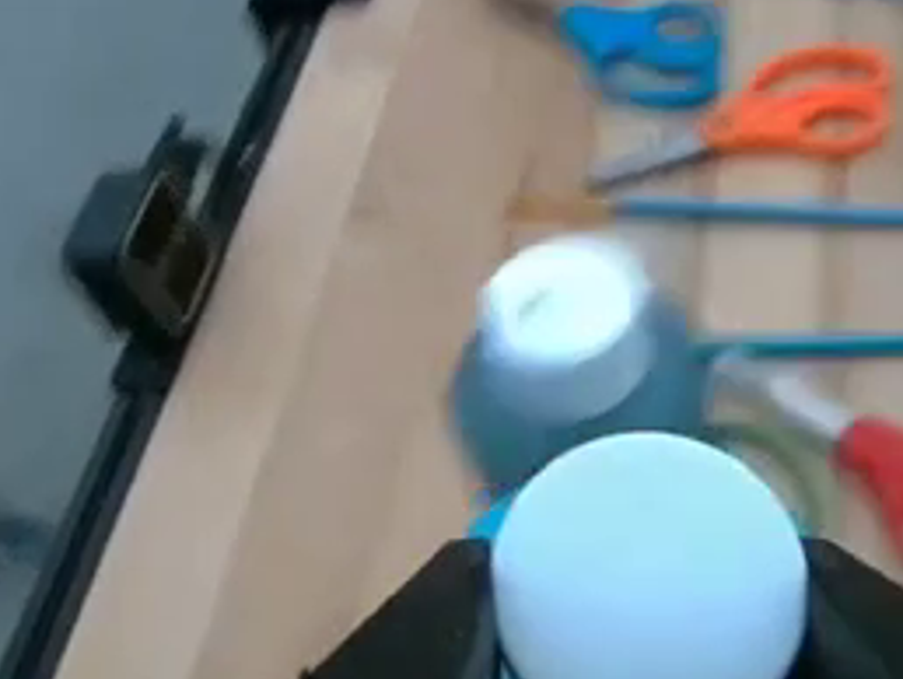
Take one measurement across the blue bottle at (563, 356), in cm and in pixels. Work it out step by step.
Physical size ≈ 4.4 cm
Opposite edges: (452, 391), (682, 319)
Apparent size = √((682 - 452)² + (391 - 319)²) = 241 px
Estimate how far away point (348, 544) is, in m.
0.349
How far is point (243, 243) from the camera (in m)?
0.438
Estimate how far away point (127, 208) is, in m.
0.383
